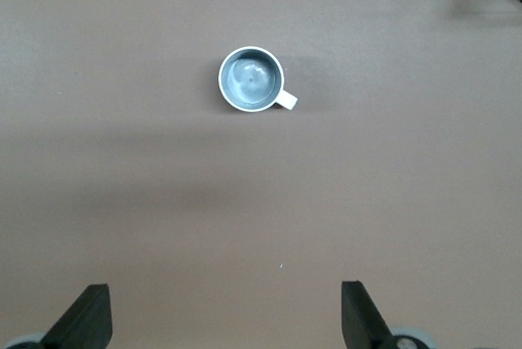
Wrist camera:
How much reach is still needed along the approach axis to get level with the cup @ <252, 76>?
Approx. 43.0 cm
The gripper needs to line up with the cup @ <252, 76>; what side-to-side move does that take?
Right by 1.3 cm
